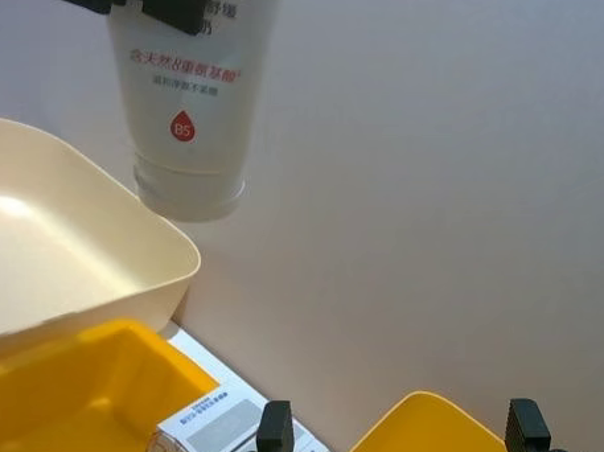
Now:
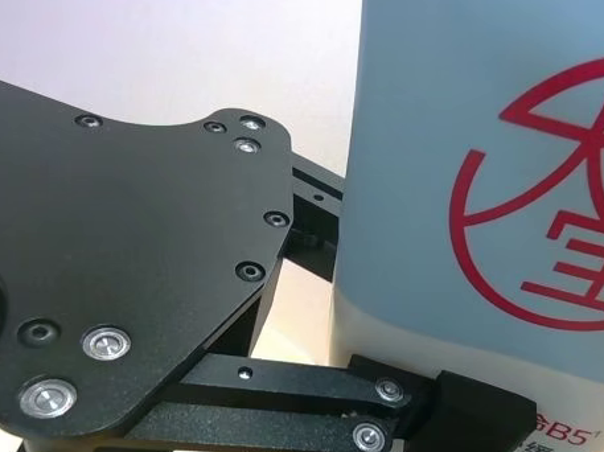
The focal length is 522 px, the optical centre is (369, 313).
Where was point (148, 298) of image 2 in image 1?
out of view
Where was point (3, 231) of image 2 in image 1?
out of view
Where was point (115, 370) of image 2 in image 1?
out of view
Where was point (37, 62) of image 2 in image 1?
out of view
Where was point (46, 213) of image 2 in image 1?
out of view
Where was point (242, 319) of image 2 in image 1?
out of view
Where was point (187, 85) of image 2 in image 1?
out of view
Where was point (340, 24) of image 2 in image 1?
out of view
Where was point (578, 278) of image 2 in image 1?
out of view
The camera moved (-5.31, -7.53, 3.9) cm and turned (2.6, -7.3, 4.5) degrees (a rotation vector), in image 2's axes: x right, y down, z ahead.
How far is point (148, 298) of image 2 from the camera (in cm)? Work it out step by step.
Same point in image 1: out of view, so can't triangulate
Depth by eye ≈ 8.0 cm
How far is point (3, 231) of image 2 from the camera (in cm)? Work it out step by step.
Same point in image 1: out of view, so can't triangulate
Depth by eye ≈ 8.0 cm
